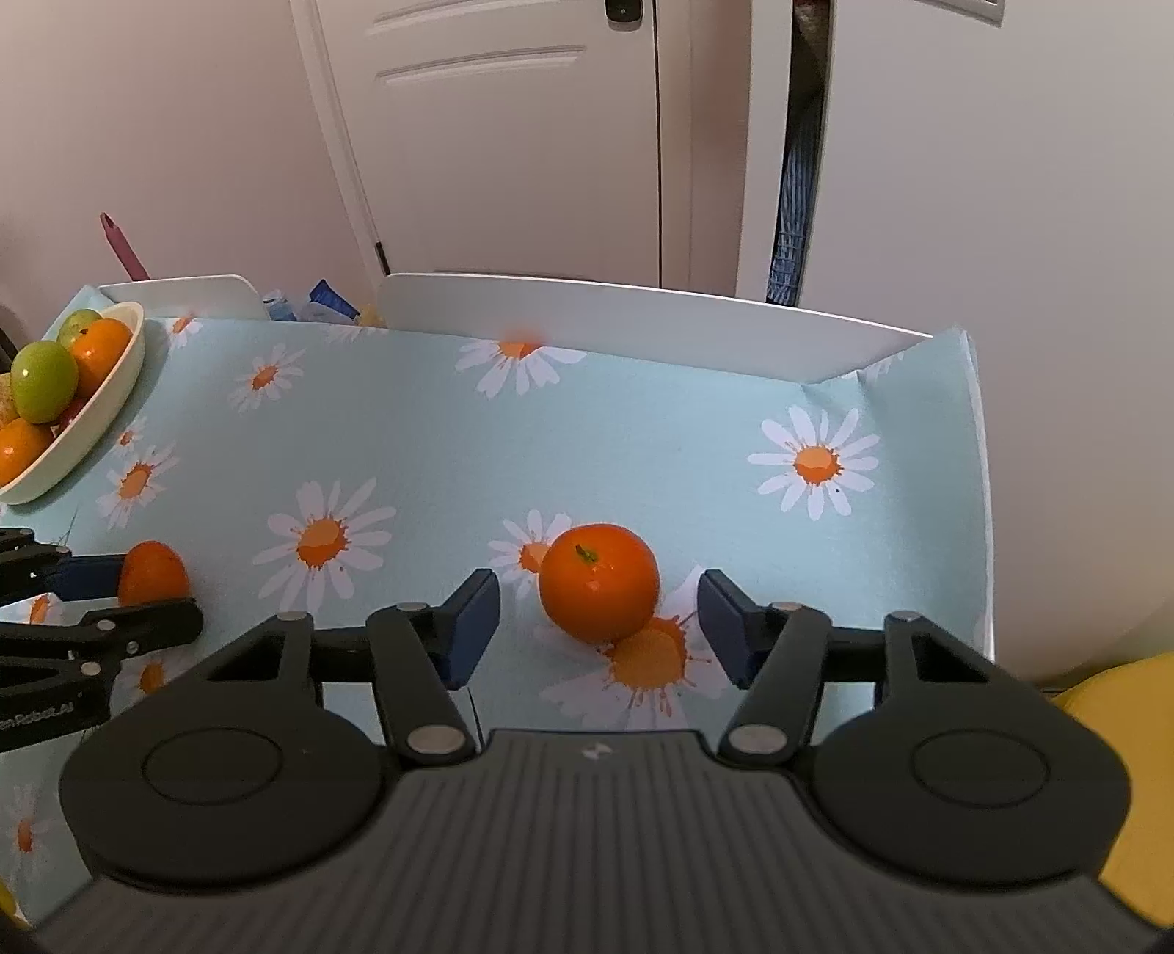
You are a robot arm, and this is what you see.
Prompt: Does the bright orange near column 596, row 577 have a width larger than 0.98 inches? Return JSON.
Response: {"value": true}

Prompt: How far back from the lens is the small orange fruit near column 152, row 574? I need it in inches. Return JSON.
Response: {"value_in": 6.1}

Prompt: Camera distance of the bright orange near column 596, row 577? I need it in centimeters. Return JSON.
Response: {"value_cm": 15.4}

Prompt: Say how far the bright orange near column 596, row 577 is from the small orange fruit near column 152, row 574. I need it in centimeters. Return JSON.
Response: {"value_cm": 17.1}

